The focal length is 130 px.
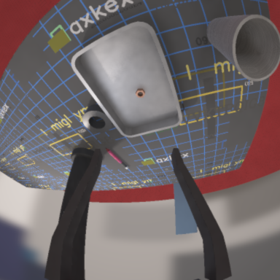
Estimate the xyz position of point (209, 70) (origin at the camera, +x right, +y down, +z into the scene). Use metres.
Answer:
(0.105, -0.103, 0.163)

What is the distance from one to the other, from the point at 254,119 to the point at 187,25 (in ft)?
0.821

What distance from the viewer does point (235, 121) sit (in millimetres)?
237

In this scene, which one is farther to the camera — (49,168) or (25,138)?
(49,168)

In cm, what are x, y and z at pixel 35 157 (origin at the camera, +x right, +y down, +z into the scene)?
(-40.6, 7.0, 40.3)

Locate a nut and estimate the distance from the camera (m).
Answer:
[140, 95], 0.201 m

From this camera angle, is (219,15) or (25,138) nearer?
(219,15)

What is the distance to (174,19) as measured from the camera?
113 mm

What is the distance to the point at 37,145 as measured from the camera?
13.17 inches

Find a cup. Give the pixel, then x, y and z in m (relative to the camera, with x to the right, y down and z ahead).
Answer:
[245,46], at (0.135, -0.118, 0.100)

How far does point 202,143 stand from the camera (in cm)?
29.9

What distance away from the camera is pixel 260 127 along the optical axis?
1.416 meters

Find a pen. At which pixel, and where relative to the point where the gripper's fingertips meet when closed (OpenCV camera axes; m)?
[116,158], offset (-0.059, 0.038, 0.234)

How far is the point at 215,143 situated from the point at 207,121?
8.8 cm

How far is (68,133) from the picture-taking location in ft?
0.941

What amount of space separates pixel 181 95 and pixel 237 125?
0.540 ft

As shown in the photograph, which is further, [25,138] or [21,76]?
[25,138]

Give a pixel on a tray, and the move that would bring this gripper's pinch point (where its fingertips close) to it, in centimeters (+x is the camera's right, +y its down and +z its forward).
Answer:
(128, 73), offset (-1.3, -10.6, 5.9)

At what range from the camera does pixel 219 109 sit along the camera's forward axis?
218mm

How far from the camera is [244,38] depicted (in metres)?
0.096

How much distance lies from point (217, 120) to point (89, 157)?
12.42 inches
